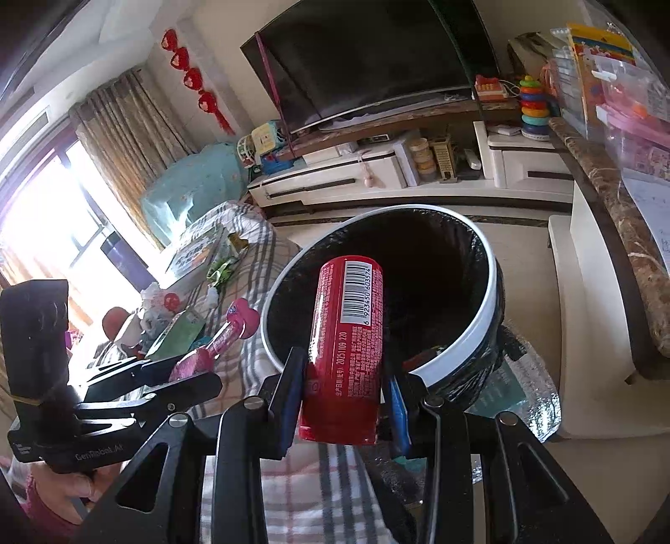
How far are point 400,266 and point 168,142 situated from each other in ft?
9.222

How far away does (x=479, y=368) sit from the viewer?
15.1 cm

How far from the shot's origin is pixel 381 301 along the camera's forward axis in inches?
4.71

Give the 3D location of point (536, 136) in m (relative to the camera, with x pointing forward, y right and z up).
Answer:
(0.586, 0.690, 0.530)

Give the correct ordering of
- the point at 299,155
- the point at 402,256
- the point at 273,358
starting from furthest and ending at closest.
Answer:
the point at 299,155, the point at 402,256, the point at 273,358

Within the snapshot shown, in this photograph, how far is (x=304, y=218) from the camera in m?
1.573

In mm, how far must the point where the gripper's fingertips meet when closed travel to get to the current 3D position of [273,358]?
71

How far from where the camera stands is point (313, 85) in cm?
105.8

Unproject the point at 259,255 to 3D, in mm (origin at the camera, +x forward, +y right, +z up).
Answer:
(370, -119, 48)

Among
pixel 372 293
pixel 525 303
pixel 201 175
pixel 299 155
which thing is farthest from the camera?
pixel 201 175

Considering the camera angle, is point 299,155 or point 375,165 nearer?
point 375,165

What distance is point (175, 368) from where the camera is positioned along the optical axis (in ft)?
0.512

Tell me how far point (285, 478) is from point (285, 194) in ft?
5.238

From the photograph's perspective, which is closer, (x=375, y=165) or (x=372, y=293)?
(x=372, y=293)

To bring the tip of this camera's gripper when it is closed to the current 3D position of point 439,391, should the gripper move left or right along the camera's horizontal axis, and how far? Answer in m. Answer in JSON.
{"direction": "right", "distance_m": 0.061}

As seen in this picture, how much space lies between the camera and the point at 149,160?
177.4 cm

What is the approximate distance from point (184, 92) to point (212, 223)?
2.156 metres

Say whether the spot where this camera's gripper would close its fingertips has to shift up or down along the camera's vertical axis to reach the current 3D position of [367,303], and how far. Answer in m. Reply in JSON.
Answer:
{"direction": "up", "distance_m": 0.029}

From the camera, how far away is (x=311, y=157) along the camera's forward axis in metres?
1.265

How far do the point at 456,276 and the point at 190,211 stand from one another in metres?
1.752

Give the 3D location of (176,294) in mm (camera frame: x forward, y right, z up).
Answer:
(374, -279, -13)

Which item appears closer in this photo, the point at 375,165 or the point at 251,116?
the point at 375,165

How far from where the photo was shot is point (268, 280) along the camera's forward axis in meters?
0.306

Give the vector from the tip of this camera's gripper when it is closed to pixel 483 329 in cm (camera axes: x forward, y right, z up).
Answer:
(0.7, 8.6, 1.1)

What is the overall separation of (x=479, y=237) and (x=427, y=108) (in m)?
0.998

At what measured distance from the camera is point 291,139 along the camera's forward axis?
4.509 ft

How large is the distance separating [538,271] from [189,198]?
2036 mm
